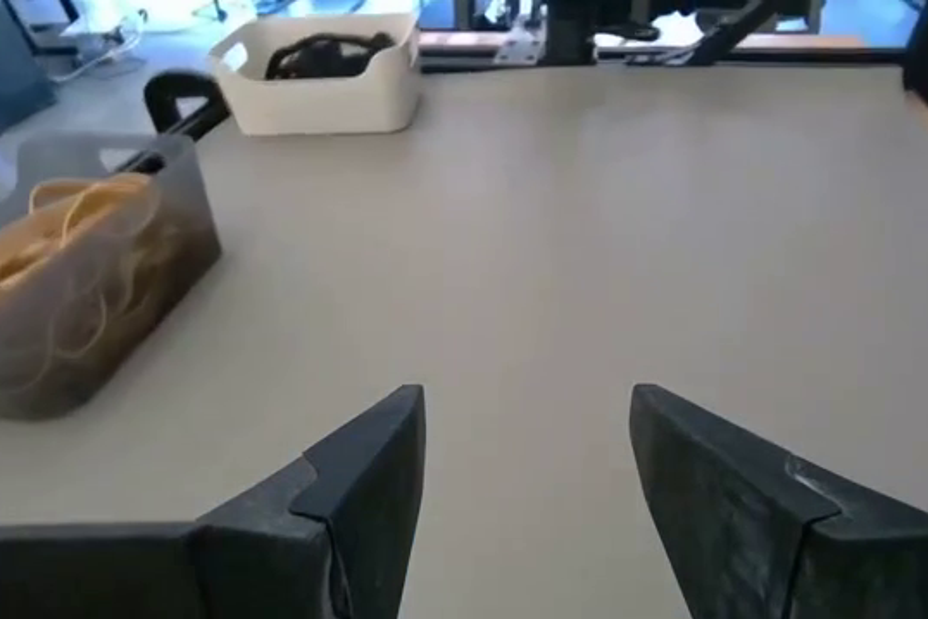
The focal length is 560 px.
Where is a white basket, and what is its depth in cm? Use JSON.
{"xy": [364, 104], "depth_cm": 53.4}
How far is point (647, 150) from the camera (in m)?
0.495
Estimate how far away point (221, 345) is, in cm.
34.7
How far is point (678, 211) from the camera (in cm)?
42.4
